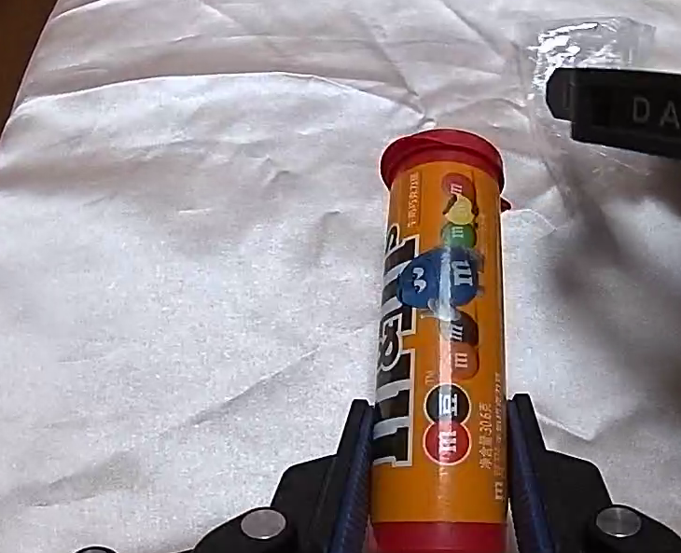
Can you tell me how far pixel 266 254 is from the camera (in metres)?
0.167

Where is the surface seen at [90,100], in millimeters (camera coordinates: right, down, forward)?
(-98, -66, 200)

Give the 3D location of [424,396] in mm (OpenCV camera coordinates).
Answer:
(15, 22, 104)

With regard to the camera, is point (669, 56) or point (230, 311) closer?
point (230, 311)

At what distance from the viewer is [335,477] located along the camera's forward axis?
0.090 meters

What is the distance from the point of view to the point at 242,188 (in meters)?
0.179

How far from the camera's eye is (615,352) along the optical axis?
151 millimetres

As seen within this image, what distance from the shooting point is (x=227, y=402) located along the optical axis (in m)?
0.145

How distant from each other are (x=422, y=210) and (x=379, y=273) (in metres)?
0.042

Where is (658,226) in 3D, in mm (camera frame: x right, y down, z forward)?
(107, -17, 174)

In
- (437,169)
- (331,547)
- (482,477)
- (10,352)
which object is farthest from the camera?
(10,352)

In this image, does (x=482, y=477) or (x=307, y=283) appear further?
(x=307, y=283)

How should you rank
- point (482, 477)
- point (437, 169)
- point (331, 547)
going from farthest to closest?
1. point (437, 169)
2. point (482, 477)
3. point (331, 547)

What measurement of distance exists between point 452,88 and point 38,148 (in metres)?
0.157

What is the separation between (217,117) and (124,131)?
35mm

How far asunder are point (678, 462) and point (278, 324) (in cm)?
11.8

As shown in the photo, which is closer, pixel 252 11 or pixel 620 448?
pixel 620 448

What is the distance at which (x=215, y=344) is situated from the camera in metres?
0.153

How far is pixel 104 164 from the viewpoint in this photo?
185mm

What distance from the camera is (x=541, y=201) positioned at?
17.8 centimetres

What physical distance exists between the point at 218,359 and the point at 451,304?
7.0 cm

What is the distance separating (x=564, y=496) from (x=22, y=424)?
0.457 ft

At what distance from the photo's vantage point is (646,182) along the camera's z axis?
184 millimetres
